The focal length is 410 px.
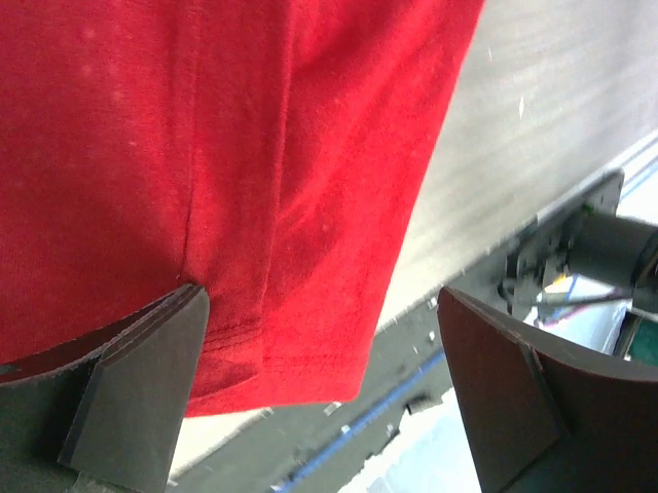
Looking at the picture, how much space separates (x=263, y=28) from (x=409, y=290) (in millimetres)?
165

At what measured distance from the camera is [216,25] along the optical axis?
126 mm

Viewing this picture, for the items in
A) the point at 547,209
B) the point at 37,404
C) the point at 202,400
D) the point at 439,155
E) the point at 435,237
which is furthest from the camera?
the point at 547,209

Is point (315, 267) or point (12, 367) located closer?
point (12, 367)

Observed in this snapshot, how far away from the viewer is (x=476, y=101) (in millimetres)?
226

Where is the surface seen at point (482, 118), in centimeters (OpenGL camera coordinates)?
(8.9, 7.6, -23.5)

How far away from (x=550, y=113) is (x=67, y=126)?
0.30 m

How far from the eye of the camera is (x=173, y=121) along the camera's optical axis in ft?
0.43

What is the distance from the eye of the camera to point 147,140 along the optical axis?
12.6 centimetres

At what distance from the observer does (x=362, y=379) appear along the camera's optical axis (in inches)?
8.87

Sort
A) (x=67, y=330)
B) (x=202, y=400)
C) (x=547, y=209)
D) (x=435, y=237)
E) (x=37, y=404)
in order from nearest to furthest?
(x=37, y=404) → (x=67, y=330) → (x=202, y=400) → (x=435, y=237) → (x=547, y=209)

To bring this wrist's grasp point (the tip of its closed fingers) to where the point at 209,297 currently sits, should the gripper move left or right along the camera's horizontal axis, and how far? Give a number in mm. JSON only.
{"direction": "left", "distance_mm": 43}

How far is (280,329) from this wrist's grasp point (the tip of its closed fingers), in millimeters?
42

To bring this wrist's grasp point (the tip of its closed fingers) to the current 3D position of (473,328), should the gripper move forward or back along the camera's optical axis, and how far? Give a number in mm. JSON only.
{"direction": "back", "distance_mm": 33}

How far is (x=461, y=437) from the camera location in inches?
14.68

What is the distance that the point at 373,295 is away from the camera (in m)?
0.21

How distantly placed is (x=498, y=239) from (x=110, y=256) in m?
0.26

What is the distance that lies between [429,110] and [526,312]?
0.25 meters

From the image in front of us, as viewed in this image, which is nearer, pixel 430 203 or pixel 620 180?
pixel 430 203

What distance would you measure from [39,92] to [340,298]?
0.458 feet

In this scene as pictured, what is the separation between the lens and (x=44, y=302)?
12.0 centimetres

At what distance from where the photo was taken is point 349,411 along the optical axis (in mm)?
245

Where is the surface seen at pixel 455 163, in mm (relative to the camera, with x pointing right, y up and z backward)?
(73, 49, -233)

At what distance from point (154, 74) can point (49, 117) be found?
0.105ft

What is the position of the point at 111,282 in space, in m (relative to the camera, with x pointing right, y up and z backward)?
(-0.072, -0.011, -0.133)

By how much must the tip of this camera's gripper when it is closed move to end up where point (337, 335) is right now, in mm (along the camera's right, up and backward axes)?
(7, -25, -54)
